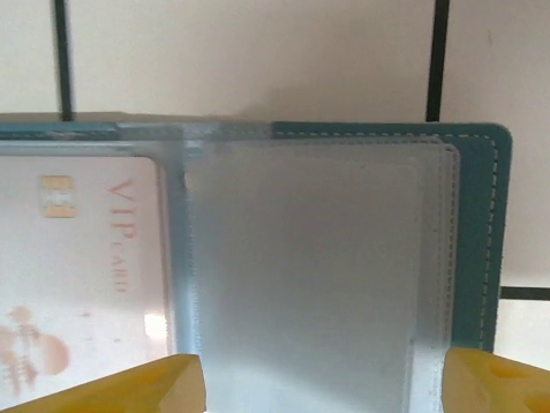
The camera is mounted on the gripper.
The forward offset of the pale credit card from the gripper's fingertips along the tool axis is 3.6 centimetres.
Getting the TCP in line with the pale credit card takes 7.0 centimetres left and 0.3 centimetres up.
